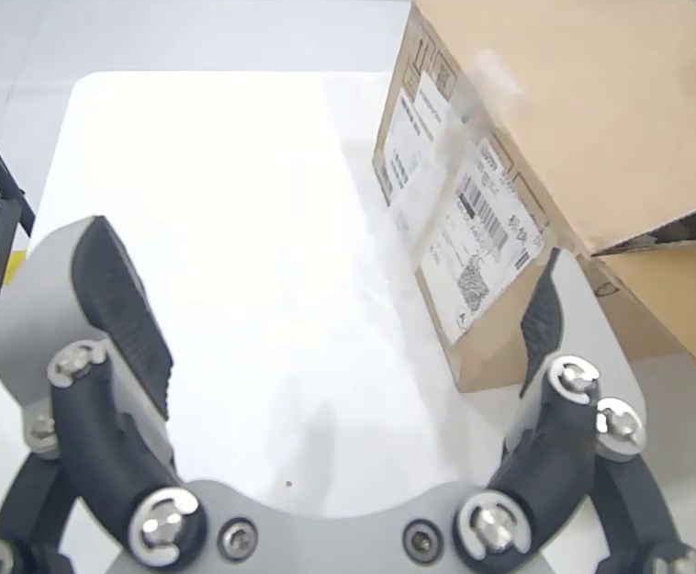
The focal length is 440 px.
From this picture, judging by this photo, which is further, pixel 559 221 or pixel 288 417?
pixel 288 417

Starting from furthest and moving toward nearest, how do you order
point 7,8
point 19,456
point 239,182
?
point 7,8 > point 239,182 > point 19,456

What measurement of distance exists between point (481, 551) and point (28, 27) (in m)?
2.177

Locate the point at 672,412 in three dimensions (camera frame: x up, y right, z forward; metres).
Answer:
(-0.094, 0.242, 0.339)

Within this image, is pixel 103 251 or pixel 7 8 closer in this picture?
pixel 103 251

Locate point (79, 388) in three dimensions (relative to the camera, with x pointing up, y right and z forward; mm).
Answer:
(-17, -44, 72)

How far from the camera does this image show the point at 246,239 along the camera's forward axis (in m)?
0.356

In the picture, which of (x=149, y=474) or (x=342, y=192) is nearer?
(x=149, y=474)

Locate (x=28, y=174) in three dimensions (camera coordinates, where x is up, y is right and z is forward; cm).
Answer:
(31.4, -90.8, 115.4)

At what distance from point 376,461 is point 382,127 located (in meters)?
0.267

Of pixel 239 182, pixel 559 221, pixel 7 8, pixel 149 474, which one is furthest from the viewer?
pixel 7 8

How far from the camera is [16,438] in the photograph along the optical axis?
0.251 metres

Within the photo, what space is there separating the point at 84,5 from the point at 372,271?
205.6 cm

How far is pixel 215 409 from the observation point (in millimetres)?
283

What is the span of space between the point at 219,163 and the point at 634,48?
0.323m

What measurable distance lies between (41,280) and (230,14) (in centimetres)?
210.9

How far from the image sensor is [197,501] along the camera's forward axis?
6.4cm

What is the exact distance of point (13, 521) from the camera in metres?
0.071

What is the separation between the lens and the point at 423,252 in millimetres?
334

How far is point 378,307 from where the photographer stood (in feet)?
1.120

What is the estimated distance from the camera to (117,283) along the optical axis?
0.319ft

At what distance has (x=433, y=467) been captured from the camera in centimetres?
28.7

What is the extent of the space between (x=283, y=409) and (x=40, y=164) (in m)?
1.302
